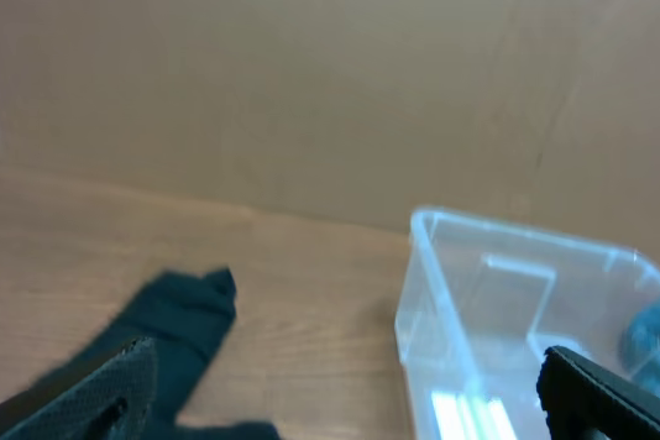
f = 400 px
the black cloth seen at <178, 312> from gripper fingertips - 300 millimeters.
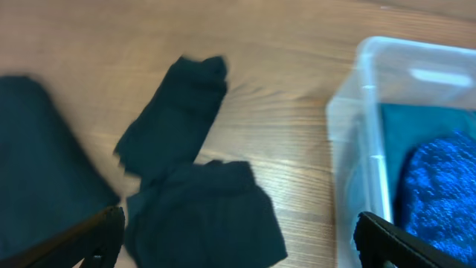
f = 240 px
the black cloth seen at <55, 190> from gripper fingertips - 282 millimeters.
